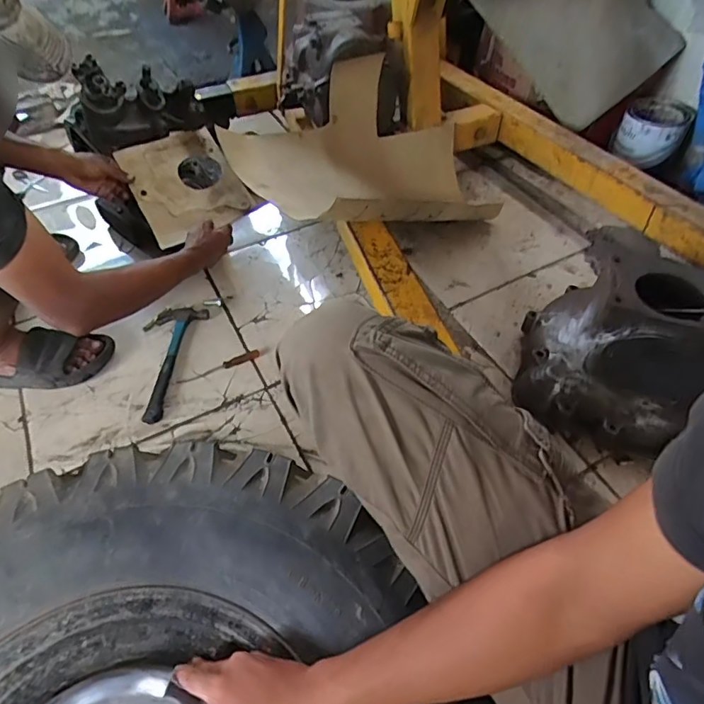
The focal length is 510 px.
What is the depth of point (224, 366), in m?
0.939
